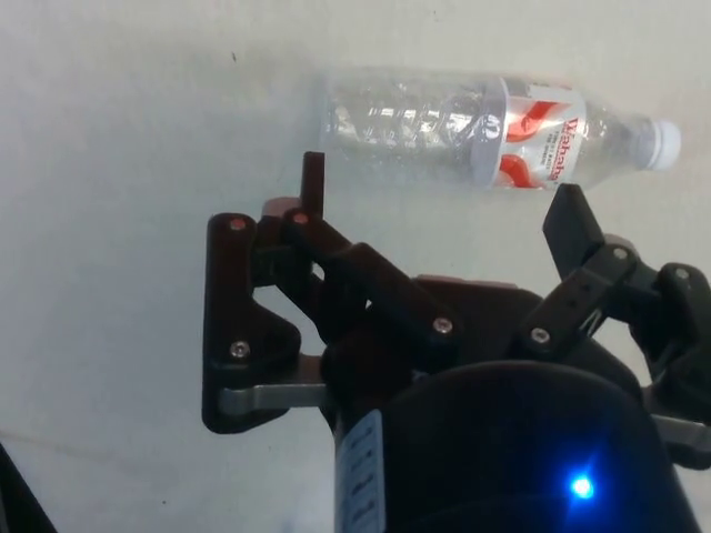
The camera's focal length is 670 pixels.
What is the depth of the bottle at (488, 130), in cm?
41.9
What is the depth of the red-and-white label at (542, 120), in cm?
39.4
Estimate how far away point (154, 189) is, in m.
0.475
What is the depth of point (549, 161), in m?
0.408
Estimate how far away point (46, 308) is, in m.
0.532
